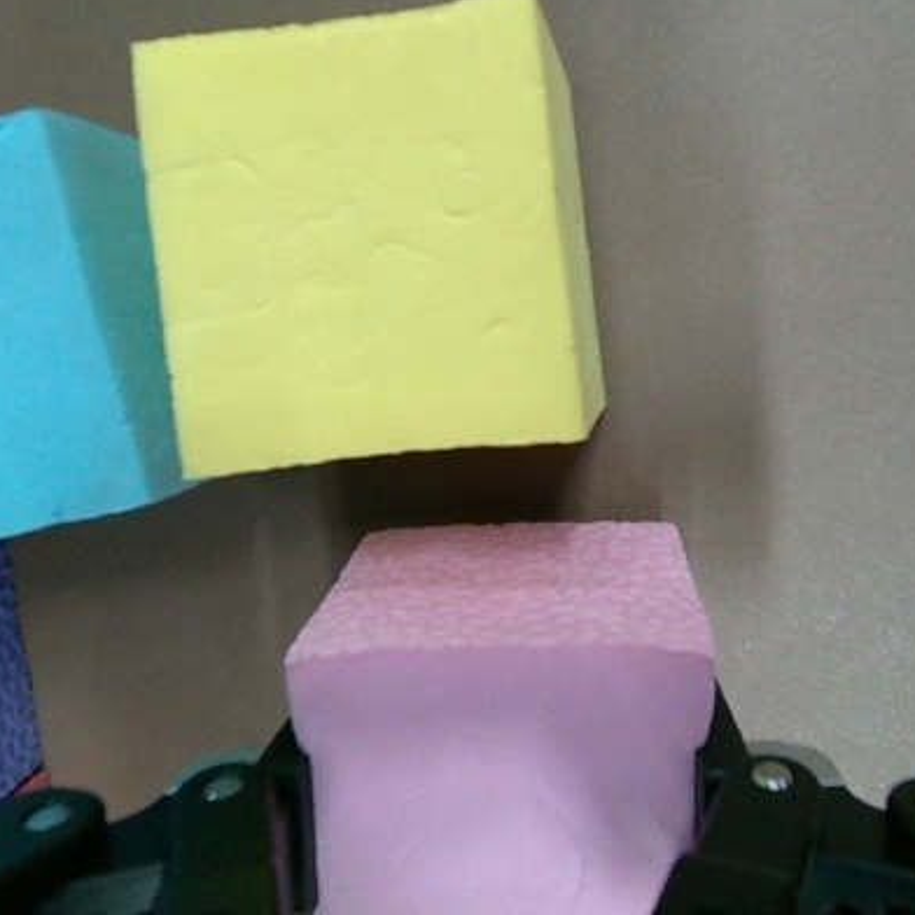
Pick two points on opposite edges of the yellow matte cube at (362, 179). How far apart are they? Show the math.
Actual size ≈ 6.1 cm
Opposite edges: (343, 21), (395, 450)
Size in pixels = √((395 − 343)² + (450 − 21)²) = 432 px
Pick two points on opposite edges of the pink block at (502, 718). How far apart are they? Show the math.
Actual size ≈ 5.5 cm
Opposite edges: (295, 718), (708, 718)
Size in pixels = 708 − 295 = 413 px
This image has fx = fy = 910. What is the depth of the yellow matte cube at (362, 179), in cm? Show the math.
Distance = focal length × actual size ÷ size in pixels = 910 × 6.1 ÷ 432 = 12.8 cm
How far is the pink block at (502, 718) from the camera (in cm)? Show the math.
Distance = focal length × actual size ÷ size in pixels = 910 × 5.5 ÷ 413 = 12.1 cm
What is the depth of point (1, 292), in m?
0.133
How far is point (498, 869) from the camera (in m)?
0.120
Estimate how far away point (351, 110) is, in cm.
12.7
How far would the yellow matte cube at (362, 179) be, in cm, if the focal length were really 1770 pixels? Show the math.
Distance = focal length × actual size ÷ size in pixels = 1770 × 6.1 ÷ 432 = 25.0 cm
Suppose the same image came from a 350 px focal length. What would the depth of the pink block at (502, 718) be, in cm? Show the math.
Distance = focal length × actual size ÷ size in pixels = 350 × 5.5 ÷ 413 = 4.7 cm
